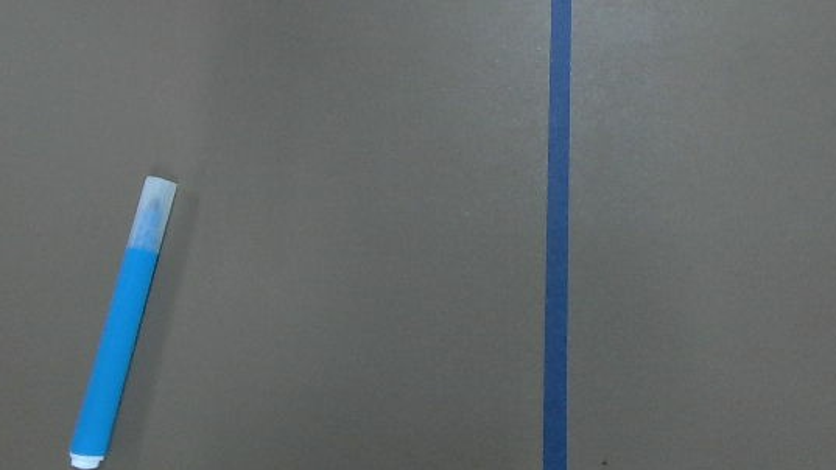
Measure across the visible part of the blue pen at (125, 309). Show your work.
Actual span ~ 13.3 cm
Edge pixels: (83, 469), (161, 179)
Span in the image = sqrt((161 - 83)**2 + (469 - 179)**2) = 300 px
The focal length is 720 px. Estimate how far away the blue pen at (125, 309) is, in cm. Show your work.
Depth = focal length * actual span / span in the image = 720 * 13.3 / 300 = 31.9 cm
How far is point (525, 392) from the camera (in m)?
0.316
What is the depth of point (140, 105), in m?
0.373
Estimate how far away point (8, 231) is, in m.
0.360
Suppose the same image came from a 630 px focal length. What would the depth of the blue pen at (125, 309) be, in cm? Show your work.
Depth = focal length * actual span / span in the image = 630 * 13.3 / 300 = 27.9 cm
